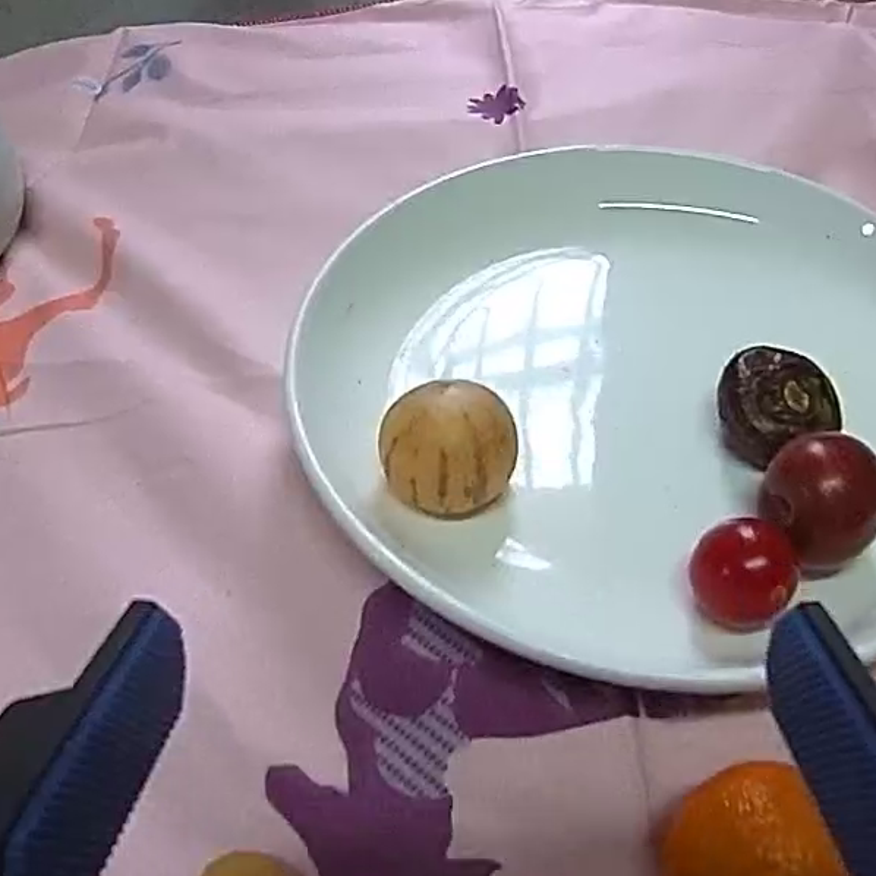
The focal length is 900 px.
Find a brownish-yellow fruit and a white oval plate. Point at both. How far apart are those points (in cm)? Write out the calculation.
Brownish-yellow fruit: at (451, 441), depth ≈ 25.9 cm
White oval plate: at (589, 283), depth ≈ 35.7 cm
Offset across the image ≈ 7.6 cm
Depth offset = 35.7 - 25.9 = 9.8 cm
Distance = sqrt(offset across the image^2 + depth offset^2) = sqrt(7.6^2 + 9.8^2) = 12.4 cm
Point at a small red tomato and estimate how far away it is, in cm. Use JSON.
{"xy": [744, 561], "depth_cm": 23.0}
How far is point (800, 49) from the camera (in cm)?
50.8
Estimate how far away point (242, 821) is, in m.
0.209
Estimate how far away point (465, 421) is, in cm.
26.1
